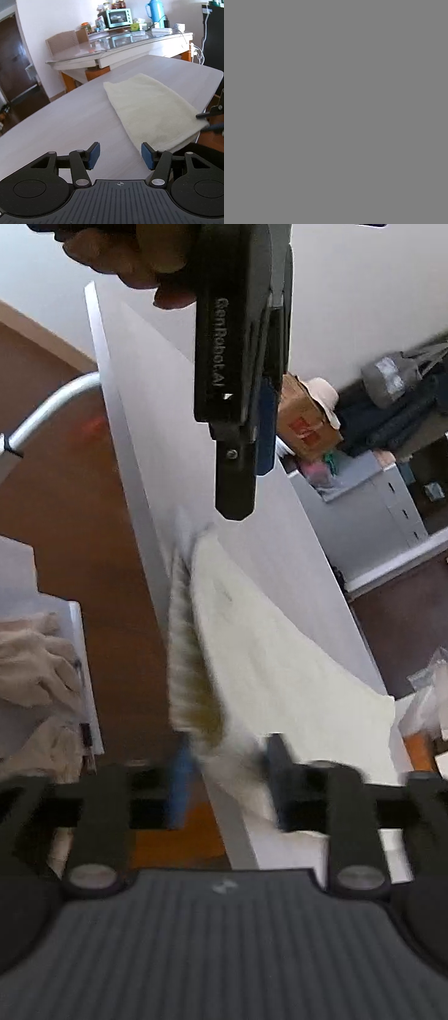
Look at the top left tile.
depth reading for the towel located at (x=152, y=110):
0.26 meters
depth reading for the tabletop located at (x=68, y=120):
0.31 meters
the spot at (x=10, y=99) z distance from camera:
2.51 meters
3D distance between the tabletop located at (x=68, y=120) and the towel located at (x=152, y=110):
0.20 meters
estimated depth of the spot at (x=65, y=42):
1.45 meters
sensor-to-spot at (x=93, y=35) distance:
1.66 meters
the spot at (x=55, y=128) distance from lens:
0.29 meters
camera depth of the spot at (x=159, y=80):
0.36 meters
